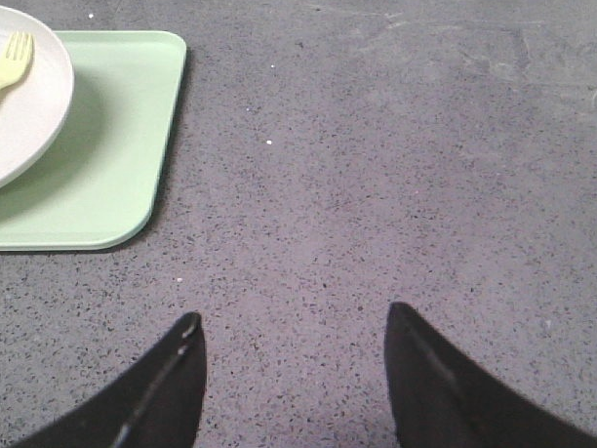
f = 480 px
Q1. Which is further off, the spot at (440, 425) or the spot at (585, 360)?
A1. spot at (585, 360)

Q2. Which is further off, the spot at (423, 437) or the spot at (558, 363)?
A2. spot at (558, 363)

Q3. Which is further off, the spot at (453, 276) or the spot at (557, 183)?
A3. spot at (557, 183)

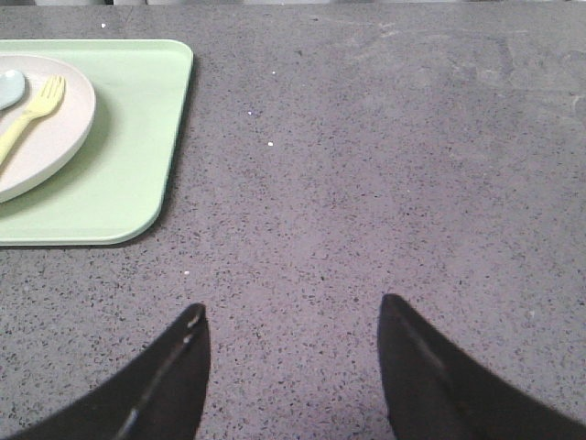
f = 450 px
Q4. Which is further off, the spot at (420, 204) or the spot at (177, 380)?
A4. spot at (420, 204)

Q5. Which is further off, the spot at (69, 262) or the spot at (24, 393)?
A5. spot at (69, 262)

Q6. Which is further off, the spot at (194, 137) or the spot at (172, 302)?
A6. spot at (194, 137)

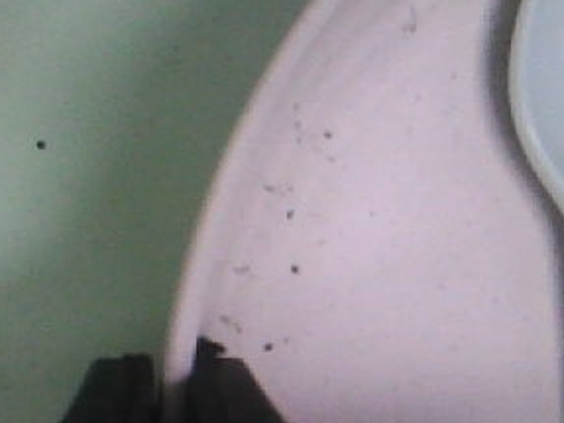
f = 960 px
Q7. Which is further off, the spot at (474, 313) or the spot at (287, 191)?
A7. spot at (474, 313)

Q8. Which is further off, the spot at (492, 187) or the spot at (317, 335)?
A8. spot at (492, 187)

